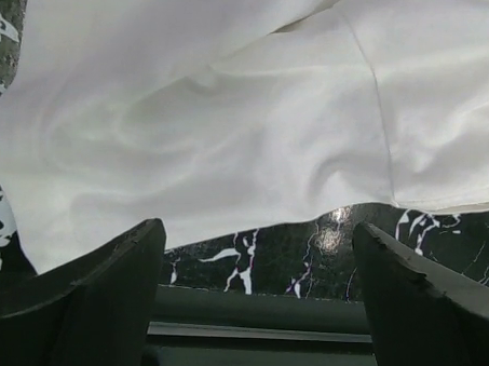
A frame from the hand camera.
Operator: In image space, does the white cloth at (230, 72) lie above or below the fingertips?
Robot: above
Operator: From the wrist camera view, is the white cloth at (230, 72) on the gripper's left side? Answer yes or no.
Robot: yes
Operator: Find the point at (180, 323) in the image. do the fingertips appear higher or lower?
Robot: higher
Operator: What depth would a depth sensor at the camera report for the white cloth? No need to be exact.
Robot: 8 inches
